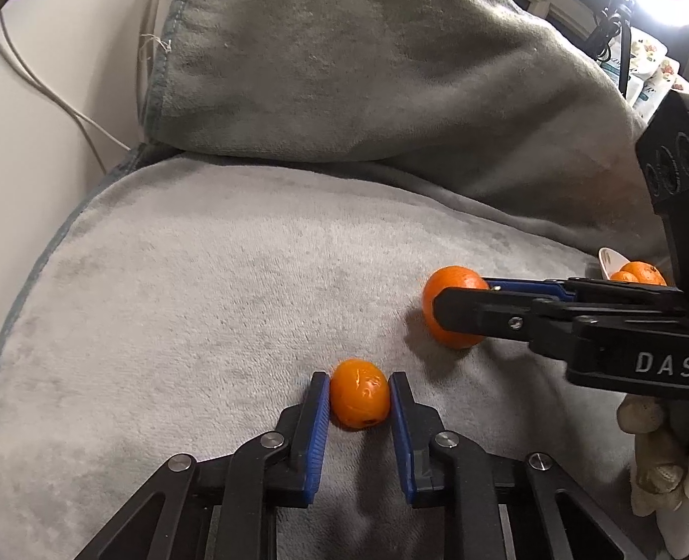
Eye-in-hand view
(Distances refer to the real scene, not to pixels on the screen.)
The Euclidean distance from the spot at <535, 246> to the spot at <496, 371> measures 175 millimetres.
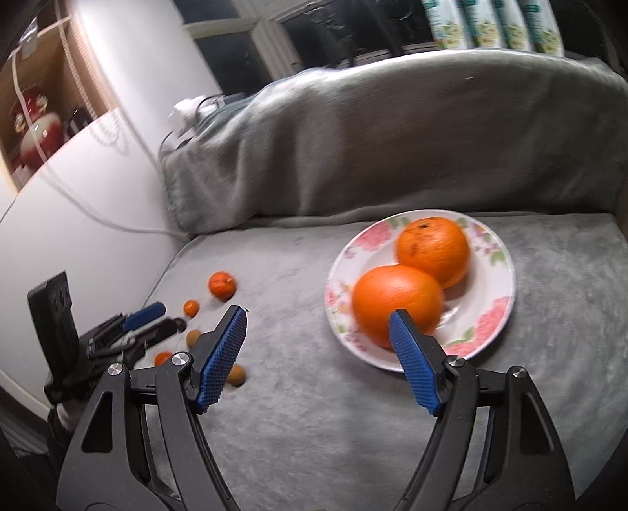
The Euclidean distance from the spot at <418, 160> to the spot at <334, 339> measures 219 millimetres.
